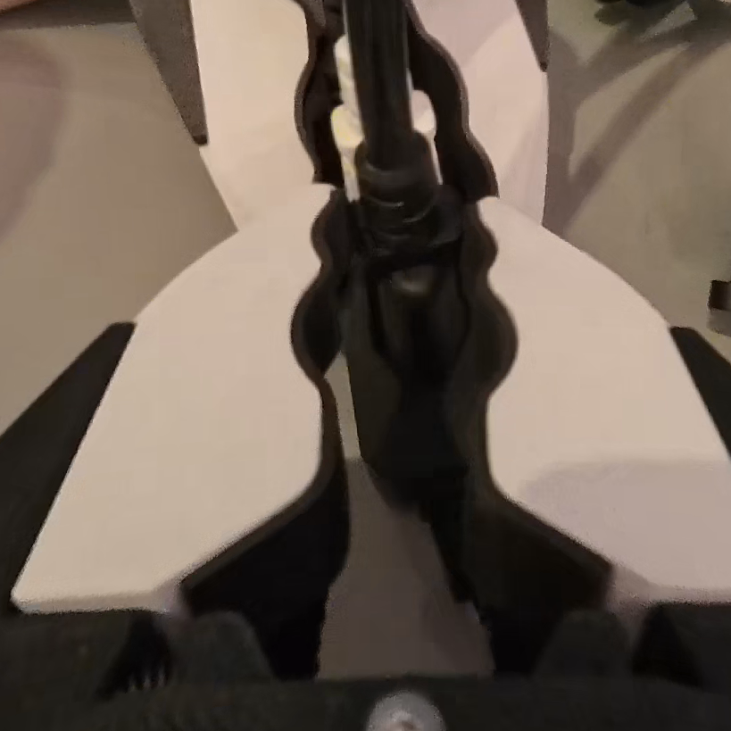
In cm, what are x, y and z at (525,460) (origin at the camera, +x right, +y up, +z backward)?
(1.7, -0.9, -7.8)

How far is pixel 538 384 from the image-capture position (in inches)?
3.40

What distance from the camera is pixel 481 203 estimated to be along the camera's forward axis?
118mm

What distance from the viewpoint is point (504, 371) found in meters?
0.093

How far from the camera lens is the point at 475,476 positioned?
0.255 feet

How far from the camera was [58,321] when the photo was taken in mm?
236

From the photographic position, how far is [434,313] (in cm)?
13.1

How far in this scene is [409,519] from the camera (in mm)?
176

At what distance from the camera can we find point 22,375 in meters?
0.229

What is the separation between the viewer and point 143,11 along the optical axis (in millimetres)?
159

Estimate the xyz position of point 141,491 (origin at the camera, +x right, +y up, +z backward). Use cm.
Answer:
(-2.2, -1.2, -7.8)

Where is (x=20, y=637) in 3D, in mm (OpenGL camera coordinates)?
(-29, -22, -68)
